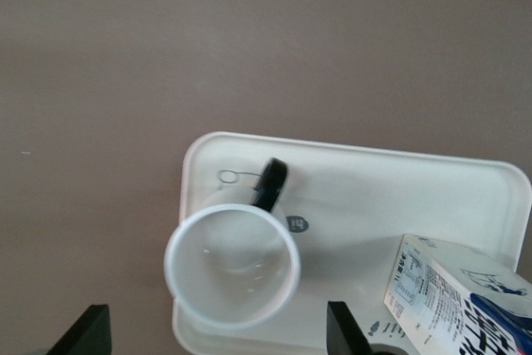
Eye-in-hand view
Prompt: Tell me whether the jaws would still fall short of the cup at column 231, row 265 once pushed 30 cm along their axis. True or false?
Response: False

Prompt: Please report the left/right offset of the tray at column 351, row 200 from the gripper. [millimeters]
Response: Right: 107 mm

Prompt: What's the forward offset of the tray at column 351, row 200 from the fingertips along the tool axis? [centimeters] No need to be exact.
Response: 17 cm

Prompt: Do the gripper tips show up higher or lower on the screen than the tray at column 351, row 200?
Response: Lower

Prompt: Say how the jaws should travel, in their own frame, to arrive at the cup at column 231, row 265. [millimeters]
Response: Left: 2 mm; down: 43 mm; forward: 183 mm

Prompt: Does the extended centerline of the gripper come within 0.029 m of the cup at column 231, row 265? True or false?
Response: False

